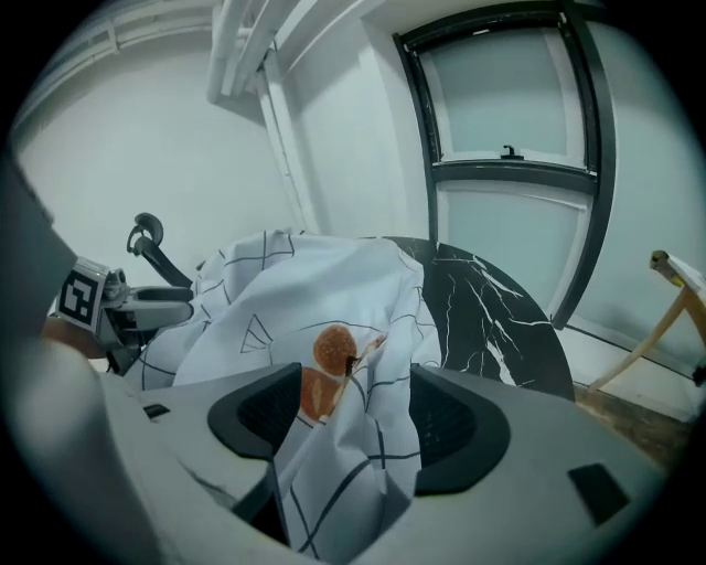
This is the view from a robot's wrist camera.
From the lens, the spot at (242, 196) is about 43 in away.
The direct distance between the spot at (312, 390) and the spot at (345, 215) works out to 44 in.
From the look of it, the spot at (255, 151) is 41 in from the camera.
Along the camera's viewing axis, the spot at (312, 390) is 5 in out.
The distance from the camera to the spot at (345, 215) comes out to 44 in.
The range from the camera to the spot at (318, 281) is 7 in.
